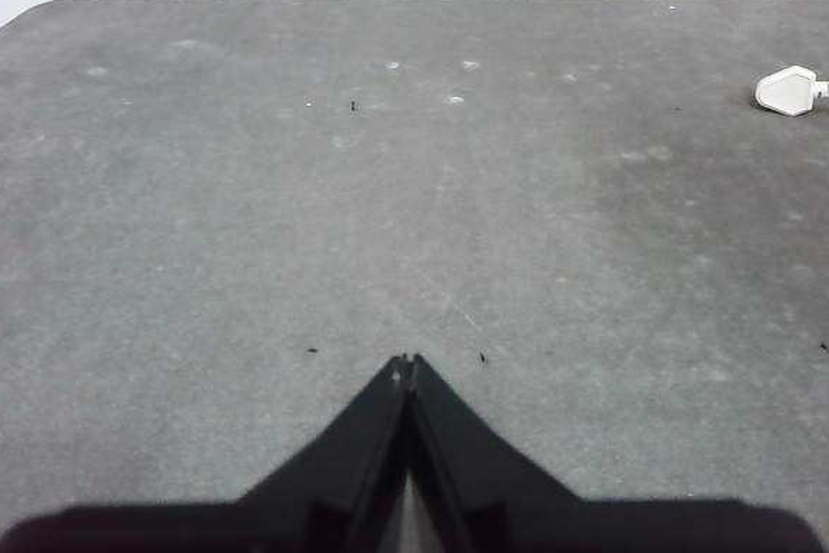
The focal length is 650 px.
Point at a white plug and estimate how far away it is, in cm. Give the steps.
Position in the image: (793, 89)
Endpoints: (800, 65), (810, 110)
Apparent span = sqrt((810 - 800)**2 + (110 - 65)**2) = 46 px
Real span ~ 3.2 cm
Depth = focal length * real span / apparent span = 650 * 3.2 / 46 = 45.2 cm
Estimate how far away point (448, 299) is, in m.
0.300
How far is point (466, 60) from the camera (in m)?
0.535
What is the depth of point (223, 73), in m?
0.509
